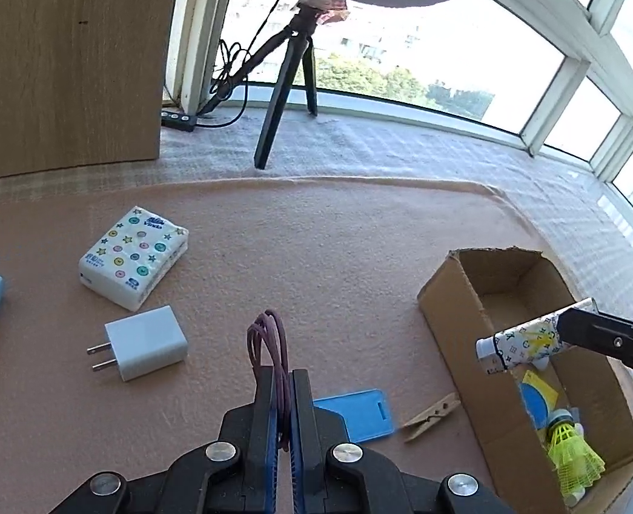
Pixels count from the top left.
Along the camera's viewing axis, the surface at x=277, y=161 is 16.9 inches out.
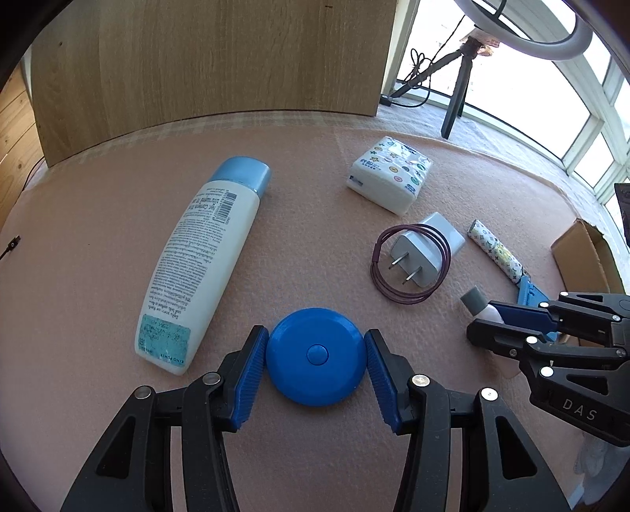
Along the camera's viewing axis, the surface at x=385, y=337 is 5.2 inches out.
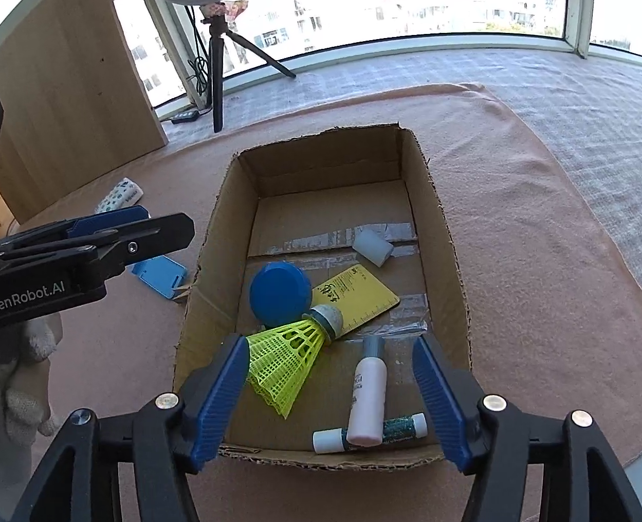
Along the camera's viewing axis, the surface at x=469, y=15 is 18.5 inches out.
